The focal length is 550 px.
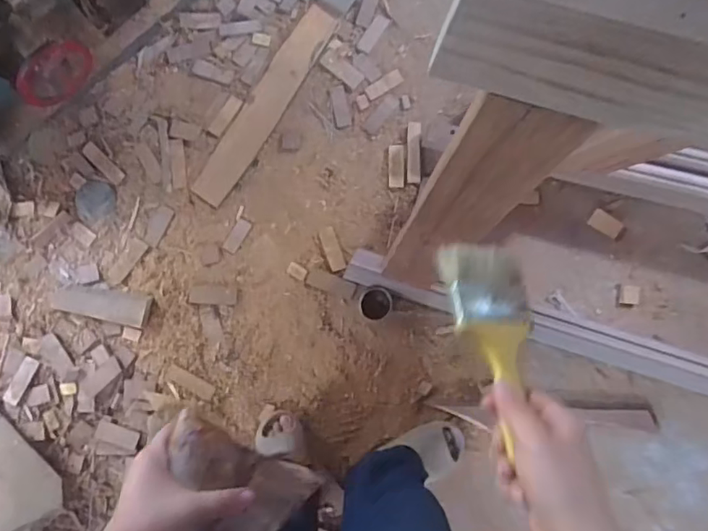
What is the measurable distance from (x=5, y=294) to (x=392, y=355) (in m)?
0.993

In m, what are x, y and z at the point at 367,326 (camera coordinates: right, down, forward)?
(0.026, 0.149, 1.337)

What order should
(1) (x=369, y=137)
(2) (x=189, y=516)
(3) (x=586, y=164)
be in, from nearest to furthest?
1. (2) (x=189, y=516)
2. (3) (x=586, y=164)
3. (1) (x=369, y=137)

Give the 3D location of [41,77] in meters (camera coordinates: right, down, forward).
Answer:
(-0.727, -0.438, 1.200)

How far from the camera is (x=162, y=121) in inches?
54.62

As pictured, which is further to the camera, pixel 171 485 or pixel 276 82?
pixel 276 82

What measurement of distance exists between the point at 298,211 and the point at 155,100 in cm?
48.5

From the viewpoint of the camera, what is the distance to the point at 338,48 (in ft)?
4.762

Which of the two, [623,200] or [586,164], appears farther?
[623,200]

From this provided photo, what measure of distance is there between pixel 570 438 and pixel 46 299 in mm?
1293

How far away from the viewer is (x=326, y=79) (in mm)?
1442

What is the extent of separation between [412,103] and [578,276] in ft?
1.923

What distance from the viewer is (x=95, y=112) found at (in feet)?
4.476

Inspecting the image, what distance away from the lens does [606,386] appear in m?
1.345

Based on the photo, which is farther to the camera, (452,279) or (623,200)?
(623,200)

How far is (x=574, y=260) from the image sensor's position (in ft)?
4.618

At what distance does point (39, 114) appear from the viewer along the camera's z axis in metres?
1.319

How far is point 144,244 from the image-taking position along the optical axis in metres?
1.330

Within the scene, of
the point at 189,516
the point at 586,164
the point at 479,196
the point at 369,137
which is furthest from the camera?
the point at 369,137

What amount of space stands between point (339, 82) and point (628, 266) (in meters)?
0.844

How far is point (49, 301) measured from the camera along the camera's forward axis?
4.264 feet

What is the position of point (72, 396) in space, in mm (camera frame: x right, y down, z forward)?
(-700, 326, 1268)

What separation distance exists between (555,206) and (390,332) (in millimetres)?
508
